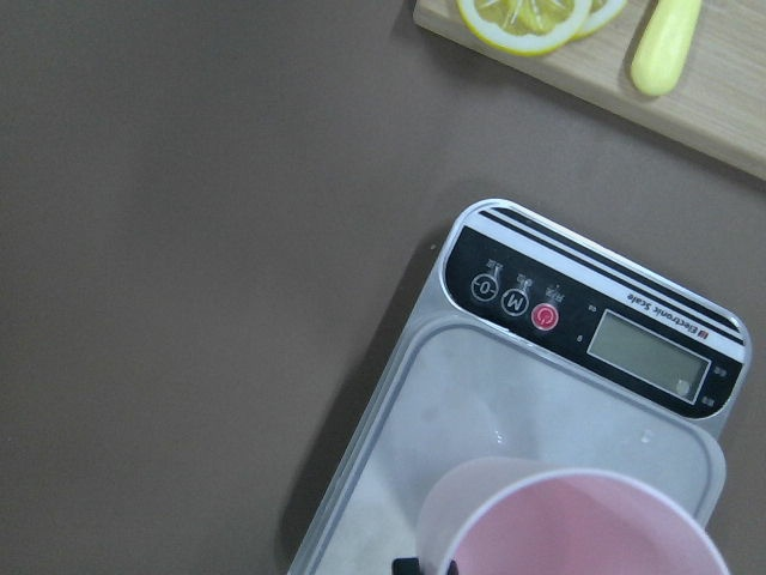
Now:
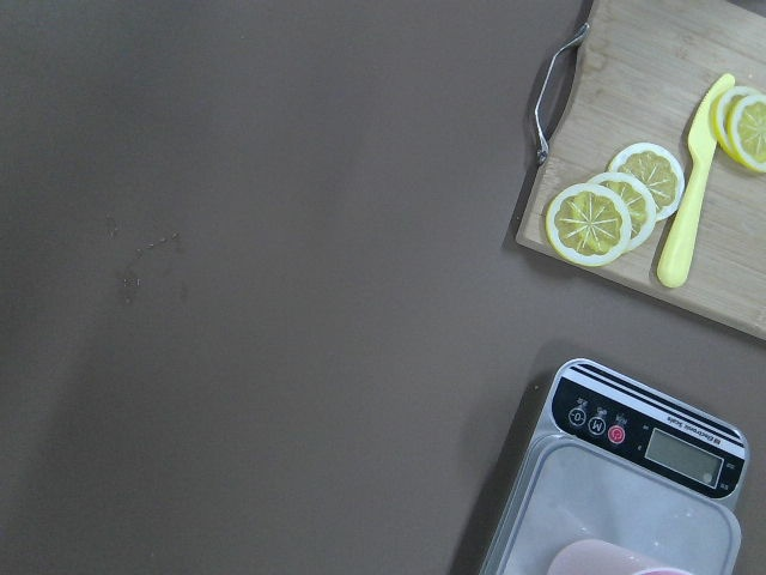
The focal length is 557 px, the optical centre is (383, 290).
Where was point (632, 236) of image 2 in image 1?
[593, 9]
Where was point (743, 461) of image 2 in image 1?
[741, 366]
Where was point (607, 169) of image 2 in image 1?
out of view
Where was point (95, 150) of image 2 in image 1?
out of view
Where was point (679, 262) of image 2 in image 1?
[667, 56]
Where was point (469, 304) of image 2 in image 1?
[336, 117]
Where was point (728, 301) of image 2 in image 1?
[740, 123]
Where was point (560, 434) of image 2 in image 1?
[454, 311]
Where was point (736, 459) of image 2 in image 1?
[730, 362]
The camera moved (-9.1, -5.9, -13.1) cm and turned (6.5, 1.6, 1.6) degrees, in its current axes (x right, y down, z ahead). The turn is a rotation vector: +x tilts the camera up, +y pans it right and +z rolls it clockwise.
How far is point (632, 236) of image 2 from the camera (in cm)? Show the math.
Match in image 1: (593, 9)
Lens distortion: small
Without the rotation = (593, 9) rotated by (-6.5, -1.6, -1.6) degrees = (559, 81)
Disparity in y = 81 - 236 = -155 px
Pixels from centre = 81 - 290 = -209 px
Depth = (focal length × move down - pixels from centre × move ahead) / disparity = (557 × (-5.9) - (-209) × (-13.1)) / (-155) = (-3286.3 - 2737.9) / (-155) = -6024.2 / (-155) = 38.9 cm
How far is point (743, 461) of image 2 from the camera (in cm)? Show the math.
Match in image 1: (741, 366)
Lens distortion: small
Without the rotation = (741, 366) rotated by (-6.5, -1.6, -1.6) degrees = (729, 420)
Disparity in y = 420 - 461 = -41 px
Pixels from centre = 420 - 290 = 130 px
Depth = (focal length × move down - pixels from centre × move ahead) / disparity = (557 × (-5.9) - 130 × (-13.1)) / (-41) = (-3286.3 - (-1703)) / (-41) = -1583.3 / (-41) = 38.6 cm
